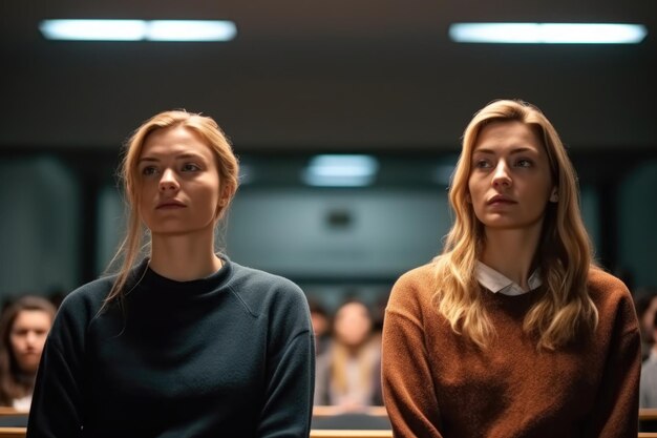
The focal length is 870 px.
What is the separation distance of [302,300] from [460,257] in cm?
38

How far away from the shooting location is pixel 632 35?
561 cm

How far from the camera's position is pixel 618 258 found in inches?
254

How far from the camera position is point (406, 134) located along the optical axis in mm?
6324

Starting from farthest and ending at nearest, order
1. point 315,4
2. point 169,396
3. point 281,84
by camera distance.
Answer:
1. point 281,84
2. point 315,4
3. point 169,396

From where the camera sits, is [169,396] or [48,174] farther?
[48,174]

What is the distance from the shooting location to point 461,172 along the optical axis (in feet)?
6.54

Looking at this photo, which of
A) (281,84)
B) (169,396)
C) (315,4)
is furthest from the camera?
(281,84)

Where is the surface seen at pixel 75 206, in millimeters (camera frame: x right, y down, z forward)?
(-1953, -97, 6707)

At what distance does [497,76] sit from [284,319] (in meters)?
4.55

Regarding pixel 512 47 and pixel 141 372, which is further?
pixel 512 47

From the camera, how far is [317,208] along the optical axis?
7.82 metres

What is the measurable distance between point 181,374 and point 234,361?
4.6 inches

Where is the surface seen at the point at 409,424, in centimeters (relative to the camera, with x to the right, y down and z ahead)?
(17, 43, 180)

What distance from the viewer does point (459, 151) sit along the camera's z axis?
21.0 feet

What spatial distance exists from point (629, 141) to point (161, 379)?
5231 millimetres

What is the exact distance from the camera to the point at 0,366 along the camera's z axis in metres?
3.23

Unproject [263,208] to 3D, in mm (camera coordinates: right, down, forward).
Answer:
(-577, -94, 7785)

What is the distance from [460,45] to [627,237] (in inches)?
79.4

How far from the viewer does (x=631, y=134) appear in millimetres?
6320

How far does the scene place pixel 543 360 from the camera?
1.85m

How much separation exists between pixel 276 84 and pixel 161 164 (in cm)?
436

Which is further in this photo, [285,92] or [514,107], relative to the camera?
[285,92]
